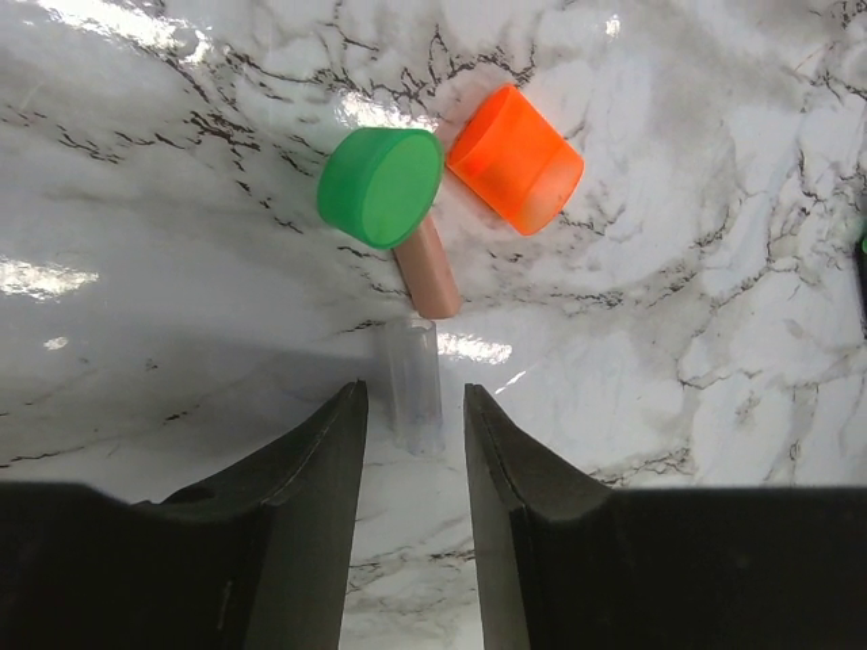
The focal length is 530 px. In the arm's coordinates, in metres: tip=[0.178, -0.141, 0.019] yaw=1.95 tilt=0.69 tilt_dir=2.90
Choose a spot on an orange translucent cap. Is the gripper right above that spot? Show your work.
Orange translucent cap: pixel (510, 155)
Spot straight below the gripper: (403, 387)
Error right in the image ≈ 0.025 m
Error up in the image ≈ 0.064 m
Image right, in the arm's axes = (cos(yaw), sin(yaw)) = (cos(1.95), sin(1.95)) = (-0.370, 0.929)
Image up, in the arm's axes = (-sin(yaw), cos(yaw)) = (-0.929, -0.370)
Move = error right × image right + error up × image up = 0.025 × (-0.370, 0.929) + 0.064 × (-0.929, -0.370) = (-0.069, 0.000) m
New position = tip + move = (0.178, -0.141) + (-0.069, 0.000) = (0.109, -0.141) m
Length of the move = √((-0.069)² + 0.000²) = 0.069 m
Lined up (within 0.02 m)? 0.069 ≥ 0.02, so no
